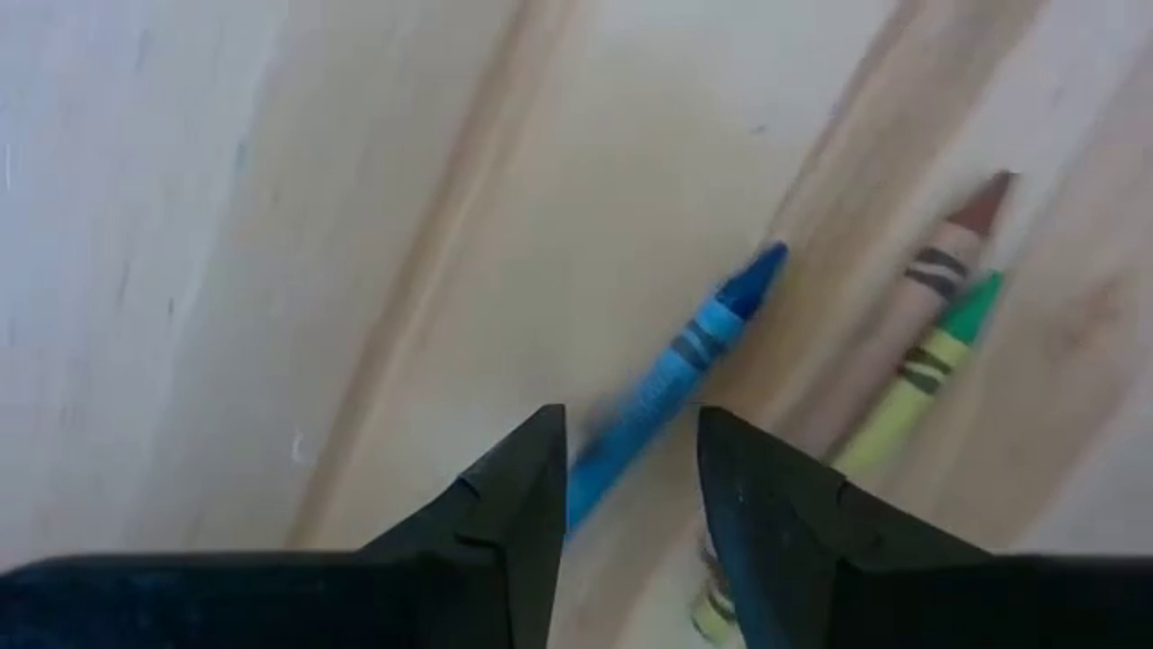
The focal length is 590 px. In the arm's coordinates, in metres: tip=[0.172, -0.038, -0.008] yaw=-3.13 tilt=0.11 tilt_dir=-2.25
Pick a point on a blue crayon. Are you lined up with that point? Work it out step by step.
Blue crayon: pixel (676, 390)
Going straight down, the gripper lands at: (635, 431)
Offset right in the picture: about 0.007 m
Offset up in the picture: about 0.009 m
Picture right, in the arm's axes = (cos(yaw), sin(yaw)) = (cos(-3.13), sin(-3.13)) = (-1.000, -0.012)
Picture up, in the arm's axes = (-sin(yaw), cos(yaw)) = (0.012, -1.000)
Move = offset right * picture right + offset up * picture up = 0.007 * (-1.000, -0.012) + 0.009 * (0.012, -1.000) = (-0.007, -0.009) m
New position = tip + move = (0.172, -0.038) + (-0.007, -0.009) = (0.165, -0.047) m
Length of the move = sqrt((-0.007)^2 + (-0.009)^2) = 0.011 m
Lined up (within 0.02 m)? 0.011 < 0.02, so yes
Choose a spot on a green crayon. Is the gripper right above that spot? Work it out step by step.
Green crayon: pixel (919, 368)
Going straight down, the gripper lands at: (635, 431)
Offset right in the picture: about 0.054 m
Offset up in the picture: about 0.011 m
Picture right, in the arm's axes = (cos(yaw), sin(yaw)) = (cos(-3.13), sin(-3.13)) = (-1.000, -0.012)
Picture up, in the arm's axes = (-sin(yaw), cos(yaw)) = (0.012, -1.000)
Move = offset right * picture right + offset up * picture up = 0.054 * (-1.000, -0.012) + 0.011 * (0.012, -1.000) = (-0.054, -0.012) m
New position = tip + move = (0.172, -0.038) + (-0.054, -0.012) = (0.118, -0.050) m
Length of the move = sqrt((-0.054)^2 + (-0.012)^2) = 0.055 m
Lined up (within 0.02 m)? 0.055 >= 0.02, so no
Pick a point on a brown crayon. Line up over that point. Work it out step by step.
Brown crayon: pixel (946, 271)
Going straight down, the gripper lands at: (635, 431)
Offset right in the picture: about 0.057 m
Offset up in the picture: about 0.029 m
Picture right, in the arm's axes = (cos(yaw), sin(yaw)) = (cos(-3.13), sin(-3.13)) = (-1.000, -0.012)
Picture up, in the arm's axes = (-sin(yaw), cos(yaw)) = (0.012, -1.000)
Move = offset right * picture right + offset up * picture up = 0.057 * (-1.000, -0.012) + 0.029 * (0.012, -1.000) = (-0.057, -0.030) m
New position = tip + move = (0.172, -0.038) + (-0.057, -0.030) = (0.115, -0.068) m
Length of the move = sqrt((-0.057)^2 + (-0.030)^2) = 0.064 m
Lined up to begin with (within 0.02 m)? 0.064 >= 0.02, so no
